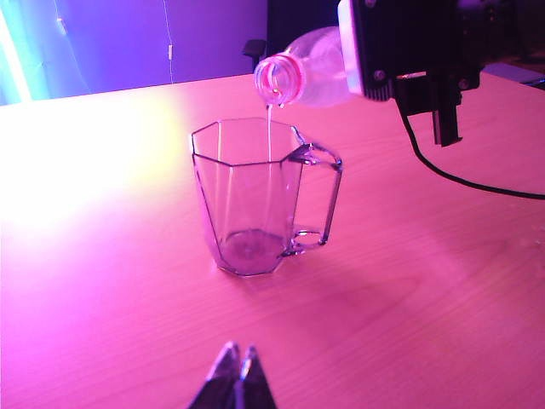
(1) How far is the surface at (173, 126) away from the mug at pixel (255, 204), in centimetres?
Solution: 34.0cm
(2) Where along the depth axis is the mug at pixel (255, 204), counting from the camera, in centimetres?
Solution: 26.4cm
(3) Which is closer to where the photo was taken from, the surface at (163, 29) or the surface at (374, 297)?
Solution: The surface at (374, 297)
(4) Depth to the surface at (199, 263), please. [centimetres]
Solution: 31.8cm
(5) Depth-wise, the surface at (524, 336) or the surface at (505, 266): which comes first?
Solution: The surface at (524, 336)
